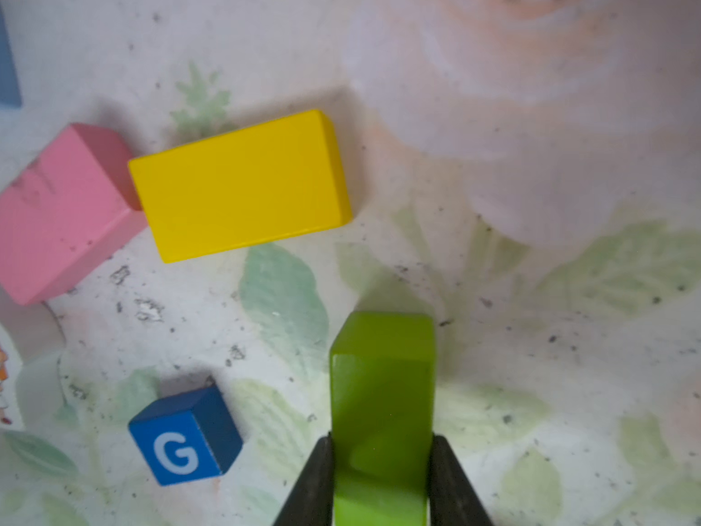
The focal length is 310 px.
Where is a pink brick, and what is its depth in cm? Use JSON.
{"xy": [65, 215], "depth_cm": 9.7}
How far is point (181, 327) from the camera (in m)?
0.120
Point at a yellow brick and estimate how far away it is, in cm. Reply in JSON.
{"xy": [249, 186], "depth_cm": 8.9}
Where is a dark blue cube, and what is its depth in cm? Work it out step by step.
Position in the image: (183, 430)
Edges: (168, 397), (205, 477)
Apparent size = sqrt((205 - 168)^2 + (477 - 397)^2) = 88 px
True size ≈ 3.3 cm
Distance = focal length * true size / apparent size = 310 * 3.3 / 88 = 11.6 cm
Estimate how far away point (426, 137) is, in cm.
9.4
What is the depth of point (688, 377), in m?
0.104
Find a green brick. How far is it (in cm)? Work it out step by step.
Position in the image: (382, 351)
Edges: (332, 424), (431, 424)
Apparent size = 431 - 332 = 99 px
True size ≈ 2.8 cm
Distance = focal length * true size / apparent size = 310 * 2.8 / 99 = 8.8 cm
